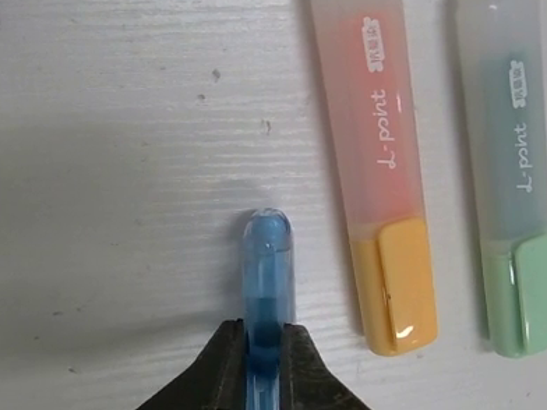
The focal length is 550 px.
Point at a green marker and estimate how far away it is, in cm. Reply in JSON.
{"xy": [498, 18], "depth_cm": 14.6}
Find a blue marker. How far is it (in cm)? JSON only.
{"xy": [268, 279], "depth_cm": 14.6}
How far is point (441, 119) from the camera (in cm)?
15.9
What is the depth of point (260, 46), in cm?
13.8
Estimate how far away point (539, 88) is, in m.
0.152
